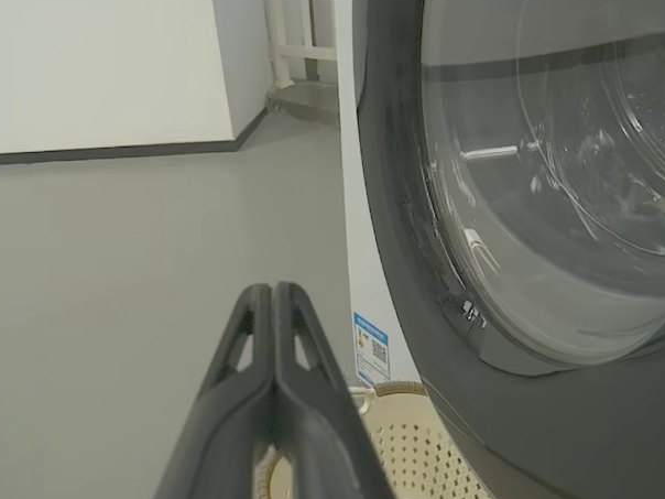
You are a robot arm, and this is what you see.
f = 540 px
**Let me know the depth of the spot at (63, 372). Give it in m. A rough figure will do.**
0.79

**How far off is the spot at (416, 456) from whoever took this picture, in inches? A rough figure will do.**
23

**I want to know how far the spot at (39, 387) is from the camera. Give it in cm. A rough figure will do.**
77

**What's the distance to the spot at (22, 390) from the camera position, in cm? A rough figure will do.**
76

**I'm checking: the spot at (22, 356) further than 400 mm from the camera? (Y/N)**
Y.

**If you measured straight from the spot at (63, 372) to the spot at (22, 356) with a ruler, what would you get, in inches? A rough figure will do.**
4

